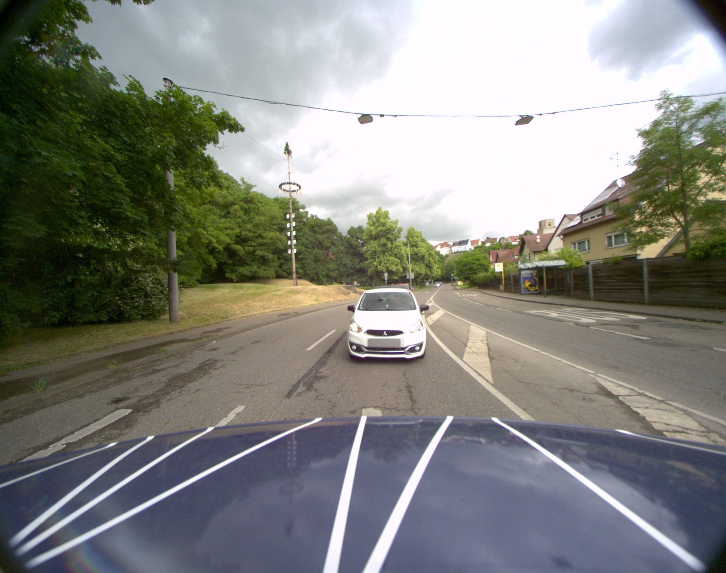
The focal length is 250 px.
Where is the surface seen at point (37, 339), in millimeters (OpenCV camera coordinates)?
(-9952, 1538, 7769)

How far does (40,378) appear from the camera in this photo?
5.00 meters

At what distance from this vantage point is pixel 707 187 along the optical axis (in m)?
9.01

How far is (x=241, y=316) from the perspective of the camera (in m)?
13.2

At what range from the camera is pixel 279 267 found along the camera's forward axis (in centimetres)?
4650

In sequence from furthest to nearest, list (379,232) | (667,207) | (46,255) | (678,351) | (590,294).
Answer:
1. (379,232)
2. (590,294)
3. (667,207)
4. (46,255)
5. (678,351)

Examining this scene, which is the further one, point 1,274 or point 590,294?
point 590,294

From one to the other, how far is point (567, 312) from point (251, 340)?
14.1 m

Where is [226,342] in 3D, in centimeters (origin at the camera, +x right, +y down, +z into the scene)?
(-440, 168, 814)

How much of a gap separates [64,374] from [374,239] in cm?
4338

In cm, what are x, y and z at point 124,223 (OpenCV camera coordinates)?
(-621, -169, 659)

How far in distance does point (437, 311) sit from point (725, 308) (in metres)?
10.2

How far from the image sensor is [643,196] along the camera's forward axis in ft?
36.4

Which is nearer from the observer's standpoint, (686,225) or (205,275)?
(686,225)

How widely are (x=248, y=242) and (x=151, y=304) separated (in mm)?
31680

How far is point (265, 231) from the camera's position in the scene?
3790cm

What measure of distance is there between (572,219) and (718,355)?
4223 cm

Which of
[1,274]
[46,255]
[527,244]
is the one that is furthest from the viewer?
[527,244]

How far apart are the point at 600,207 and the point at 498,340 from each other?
28482 millimetres

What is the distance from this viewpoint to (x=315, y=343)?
25.0 ft

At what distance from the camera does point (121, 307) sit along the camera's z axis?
31.8 feet

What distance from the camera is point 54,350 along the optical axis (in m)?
6.81

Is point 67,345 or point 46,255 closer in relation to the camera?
point 46,255
